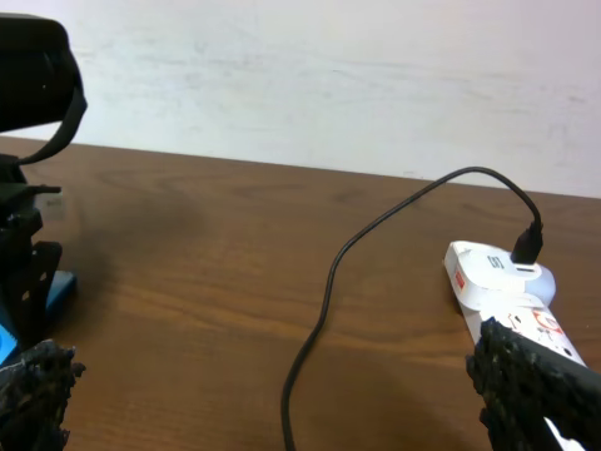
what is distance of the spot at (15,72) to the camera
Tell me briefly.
The z-distance from the camera to the spot at (15,72) is 8.1 inches.
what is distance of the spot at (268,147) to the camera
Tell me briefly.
The z-distance from the camera to the spot at (268,147) is 23.6 inches.
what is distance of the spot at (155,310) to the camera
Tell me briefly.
The z-distance from the camera to the spot at (155,310) is 13.2 inches.
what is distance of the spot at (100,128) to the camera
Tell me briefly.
The z-distance from the camera to the spot at (100,128) is 24.3 inches.
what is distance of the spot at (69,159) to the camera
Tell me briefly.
The z-distance from the camera to the spot at (69,159) is 22.8 inches.
